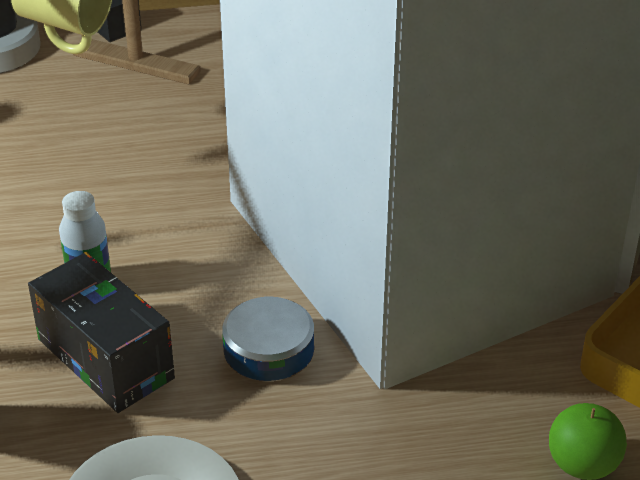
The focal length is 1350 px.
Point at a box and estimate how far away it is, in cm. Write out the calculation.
Position in the image: (102, 331)
Endpoints: (43, 274), (162, 385)
Apparent span = √((162 − 43)² + (385 − 274)²) = 163 px
Real span ≈ 15.0 cm
Distance from the camera = focal length × real span / apparent span = 1350 × 15.0 / 163 = 124.2 cm
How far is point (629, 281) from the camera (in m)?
1.315
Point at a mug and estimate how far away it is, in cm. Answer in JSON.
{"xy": [66, 18], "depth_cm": 134.6}
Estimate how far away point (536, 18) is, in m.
1.049
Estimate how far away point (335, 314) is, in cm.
127.3
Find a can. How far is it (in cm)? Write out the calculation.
Position in the image: (268, 339)
Endpoints: (223, 339), (313, 339)
Apparent span = 313 − 223 = 90 px
Real span ≈ 8.2 cm
Distance from the camera = focal length × real span / apparent span = 1350 × 8.2 / 90 = 123.0 cm
